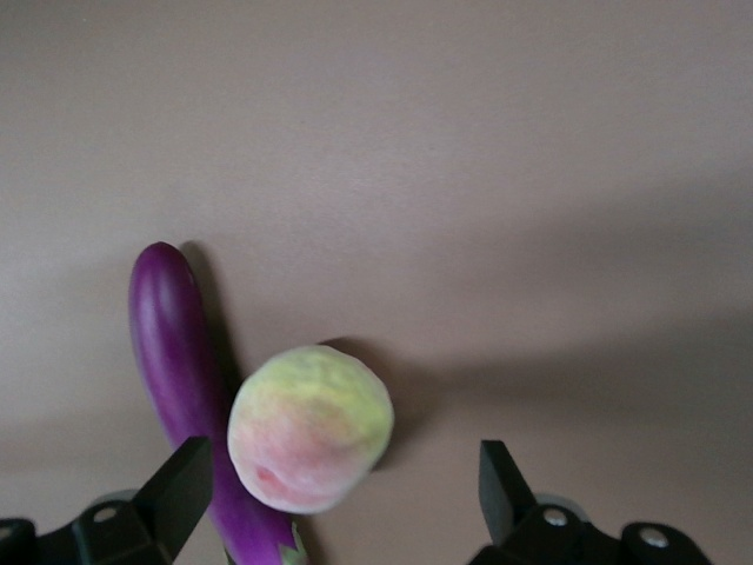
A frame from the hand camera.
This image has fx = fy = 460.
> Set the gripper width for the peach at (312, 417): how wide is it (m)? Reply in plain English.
It measures about 0.076 m.
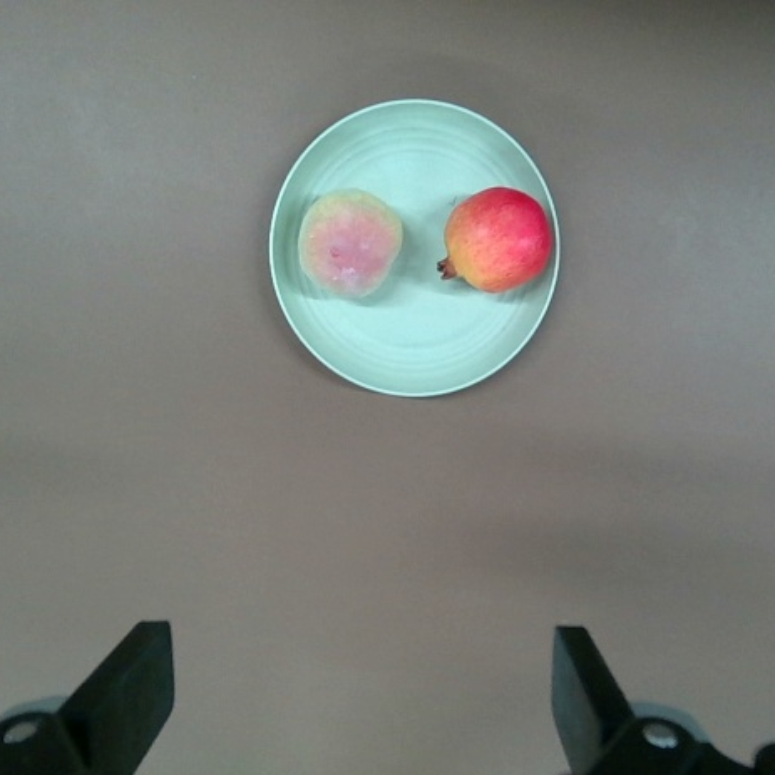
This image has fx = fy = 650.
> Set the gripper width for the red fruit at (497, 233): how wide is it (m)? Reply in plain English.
It measures about 0.078 m.
